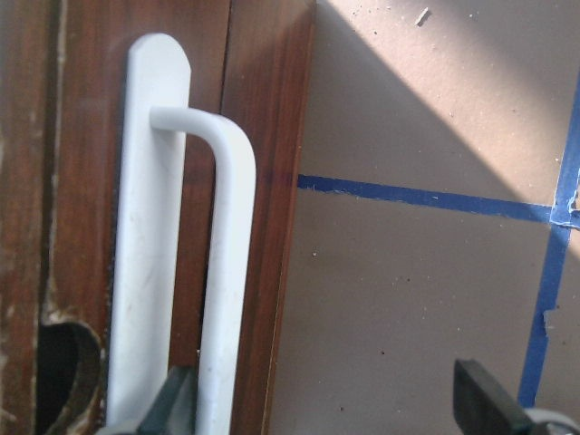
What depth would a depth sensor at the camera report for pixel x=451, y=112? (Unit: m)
~0.250 m
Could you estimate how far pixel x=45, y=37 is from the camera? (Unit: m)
~0.096 m
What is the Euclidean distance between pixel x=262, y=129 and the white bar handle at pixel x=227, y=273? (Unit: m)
~0.112 m
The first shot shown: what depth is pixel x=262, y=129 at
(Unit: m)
~0.216 m
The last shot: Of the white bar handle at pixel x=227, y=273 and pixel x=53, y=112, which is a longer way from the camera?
the white bar handle at pixel x=227, y=273
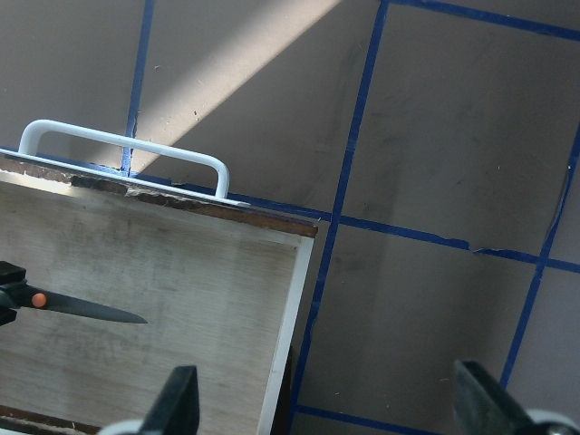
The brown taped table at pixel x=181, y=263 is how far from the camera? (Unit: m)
~0.366 m
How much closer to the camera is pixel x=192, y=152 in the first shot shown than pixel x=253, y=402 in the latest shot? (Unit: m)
0.210 m
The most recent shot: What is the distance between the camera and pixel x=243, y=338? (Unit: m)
~0.368 m
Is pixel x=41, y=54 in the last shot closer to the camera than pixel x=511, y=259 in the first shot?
no
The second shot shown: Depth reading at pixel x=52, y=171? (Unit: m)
~0.297 m
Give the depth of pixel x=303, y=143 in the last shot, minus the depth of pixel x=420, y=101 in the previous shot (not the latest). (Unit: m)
0.201 m
